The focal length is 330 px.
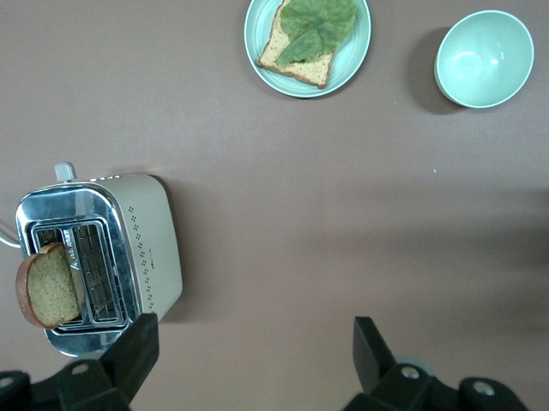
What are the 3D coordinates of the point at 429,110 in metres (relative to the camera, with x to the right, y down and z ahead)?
(0.252, -0.163, 0.548)

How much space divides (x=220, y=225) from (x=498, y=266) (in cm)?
50.1

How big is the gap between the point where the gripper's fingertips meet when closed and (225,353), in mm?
545

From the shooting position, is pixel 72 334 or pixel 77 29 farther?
pixel 77 29

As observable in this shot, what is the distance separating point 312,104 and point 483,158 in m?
0.30

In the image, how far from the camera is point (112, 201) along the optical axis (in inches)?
17.22

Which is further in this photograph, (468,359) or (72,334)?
(468,359)

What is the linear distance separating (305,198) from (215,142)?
0.19 m

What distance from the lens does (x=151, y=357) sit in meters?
0.14

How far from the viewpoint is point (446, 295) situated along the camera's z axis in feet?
1.96

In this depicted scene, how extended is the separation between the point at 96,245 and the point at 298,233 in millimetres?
323

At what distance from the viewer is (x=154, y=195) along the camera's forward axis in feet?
1.80

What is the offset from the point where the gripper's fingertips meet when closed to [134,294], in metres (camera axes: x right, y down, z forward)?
(-0.187, 0.056, 0.291)

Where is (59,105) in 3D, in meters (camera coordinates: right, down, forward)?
(-0.392, -0.187, 0.593)

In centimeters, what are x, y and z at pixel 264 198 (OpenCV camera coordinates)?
(-2.2, -2.0, 59.4)

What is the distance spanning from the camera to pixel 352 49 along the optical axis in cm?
53.0

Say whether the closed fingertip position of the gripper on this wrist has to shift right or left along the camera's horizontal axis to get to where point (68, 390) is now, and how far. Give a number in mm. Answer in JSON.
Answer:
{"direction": "left", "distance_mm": 49}

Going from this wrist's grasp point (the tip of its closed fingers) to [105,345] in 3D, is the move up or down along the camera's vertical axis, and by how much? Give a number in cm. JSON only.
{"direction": "down", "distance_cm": 13.6}

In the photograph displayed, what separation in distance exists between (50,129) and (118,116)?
13.5cm

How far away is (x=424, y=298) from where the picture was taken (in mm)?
603

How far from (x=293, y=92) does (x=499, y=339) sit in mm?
580

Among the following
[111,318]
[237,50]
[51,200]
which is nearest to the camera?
[51,200]

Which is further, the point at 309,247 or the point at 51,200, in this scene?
the point at 309,247

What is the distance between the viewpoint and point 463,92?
0.52 meters

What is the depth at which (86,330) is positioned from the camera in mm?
475

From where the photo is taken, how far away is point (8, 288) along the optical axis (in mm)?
661

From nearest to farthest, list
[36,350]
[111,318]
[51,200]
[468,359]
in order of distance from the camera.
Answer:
[51,200], [111,318], [468,359], [36,350]
